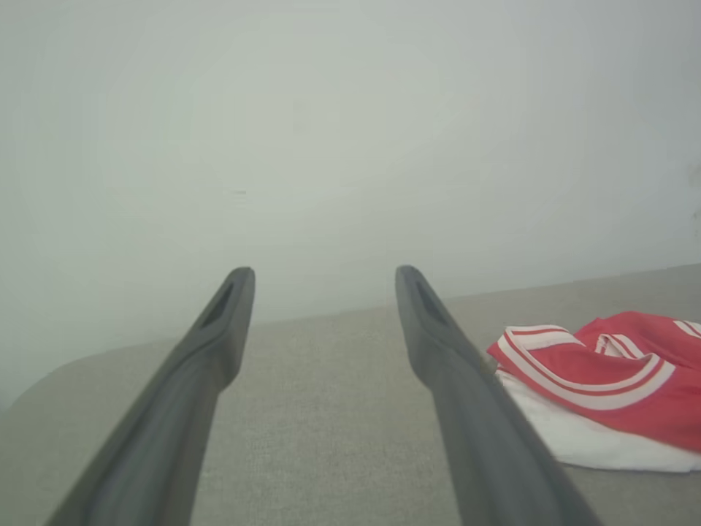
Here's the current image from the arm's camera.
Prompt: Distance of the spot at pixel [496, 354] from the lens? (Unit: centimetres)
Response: 33.3 cm.

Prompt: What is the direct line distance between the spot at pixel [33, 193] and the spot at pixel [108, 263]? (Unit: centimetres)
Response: 15.7 cm.

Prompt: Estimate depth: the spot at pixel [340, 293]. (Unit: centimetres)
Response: 65.9 cm.

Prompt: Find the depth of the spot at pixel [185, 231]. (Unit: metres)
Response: 0.589 m.

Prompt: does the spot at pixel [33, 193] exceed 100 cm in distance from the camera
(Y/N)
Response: N.

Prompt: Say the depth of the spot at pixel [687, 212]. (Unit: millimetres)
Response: 684 mm.

